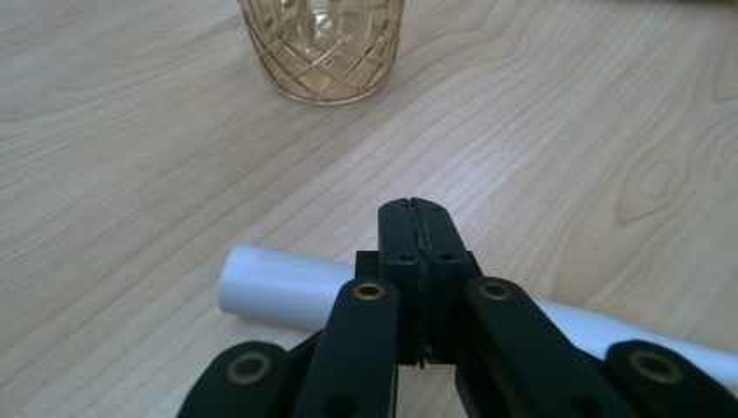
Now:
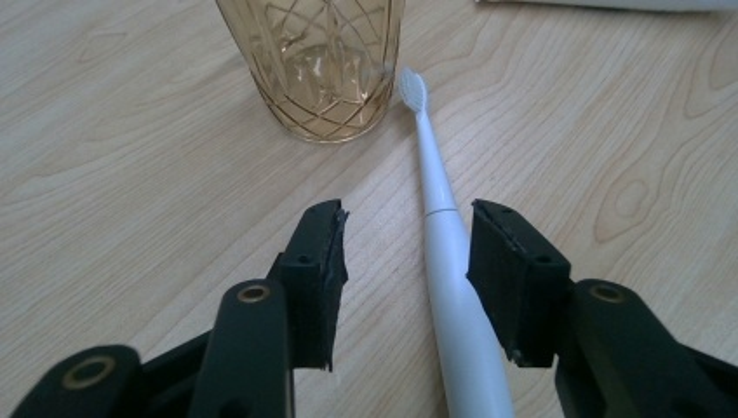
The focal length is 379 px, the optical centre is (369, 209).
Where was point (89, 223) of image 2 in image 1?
[51, 173]
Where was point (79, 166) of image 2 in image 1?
[50, 114]
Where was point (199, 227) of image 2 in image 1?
[173, 183]
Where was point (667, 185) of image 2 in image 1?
[697, 167]
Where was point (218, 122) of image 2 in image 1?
[207, 79]
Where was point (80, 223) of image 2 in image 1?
[42, 172]
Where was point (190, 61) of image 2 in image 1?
[184, 19]
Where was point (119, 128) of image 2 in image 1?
[99, 78]
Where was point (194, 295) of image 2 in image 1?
[158, 255]
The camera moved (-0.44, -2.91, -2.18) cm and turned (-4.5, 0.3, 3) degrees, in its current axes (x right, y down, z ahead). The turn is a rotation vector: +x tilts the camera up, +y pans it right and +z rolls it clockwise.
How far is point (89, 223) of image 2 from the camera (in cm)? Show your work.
Same point in image 1: (51, 173)
Lens distortion: small
Corrected for the turn = (51, 173) rotated by (4.5, -0.3, -3) degrees = (42, 160)
Disparity in y = 160 - 223 = -63 px
Pixels from centre = 160 - 209 = -49 px
Depth = (focal length * move down - pixels from centre * move ahead) / disparity = (379 * (-2.91) - (-49) * (-2.18)) / (-63) = (-1102.89 - 106.82) / (-63) = -1209.71 / (-63) = 19.2 cm
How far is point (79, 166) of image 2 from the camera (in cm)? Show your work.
Same point in image 1: (50, 114)
Lens distortion: small
Corrected for the turn = (50, 114) rotated by (4.5, -0.3, -3) degrees = (34, 99)
Disparity in y = 99 - 166 = -67 px
Pixels from centre = 99 - 209 = -110 px
Depth = (focal length * move down - pixels from centre * move ahead) / disparity = (379 * (-2.91) - (-110) * (-2.18)) / (-67) = (-1102.89 - 239.8) / (-67) = -1342.69 / (-67) = 20.0 cm
